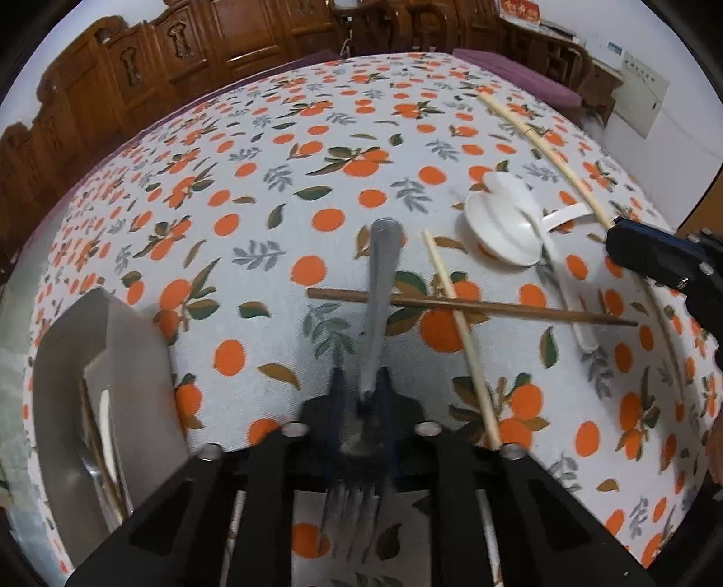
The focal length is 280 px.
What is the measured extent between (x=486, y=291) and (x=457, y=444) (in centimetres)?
9.9

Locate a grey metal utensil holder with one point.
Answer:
[113, 361]

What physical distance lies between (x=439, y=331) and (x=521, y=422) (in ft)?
0.214

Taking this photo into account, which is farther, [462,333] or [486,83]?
[486,83]

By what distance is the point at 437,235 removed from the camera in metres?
0.164

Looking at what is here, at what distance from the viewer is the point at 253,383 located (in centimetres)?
13.3

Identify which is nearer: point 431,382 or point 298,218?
point 431,382

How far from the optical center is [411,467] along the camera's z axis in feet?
0.221

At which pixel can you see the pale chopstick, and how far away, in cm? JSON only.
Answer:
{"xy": [542, 145], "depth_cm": 8.3}

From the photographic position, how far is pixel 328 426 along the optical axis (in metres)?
0.082

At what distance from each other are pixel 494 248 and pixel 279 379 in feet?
0.425

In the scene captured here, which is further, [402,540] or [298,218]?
[298,218]

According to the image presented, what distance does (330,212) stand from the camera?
178 millimetres

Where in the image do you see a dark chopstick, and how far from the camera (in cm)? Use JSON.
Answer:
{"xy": [475, 308], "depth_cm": 14.1}

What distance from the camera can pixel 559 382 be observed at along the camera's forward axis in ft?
0.391

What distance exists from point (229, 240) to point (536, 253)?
20.2 centimetres

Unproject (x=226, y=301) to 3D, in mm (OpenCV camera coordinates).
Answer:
(-81, -4, 155)

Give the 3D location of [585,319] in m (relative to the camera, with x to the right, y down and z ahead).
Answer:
(0.140, 0.007, 0.131)

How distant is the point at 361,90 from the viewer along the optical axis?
27.7cm

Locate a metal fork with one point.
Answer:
(384, 280)

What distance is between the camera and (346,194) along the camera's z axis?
0.185 m
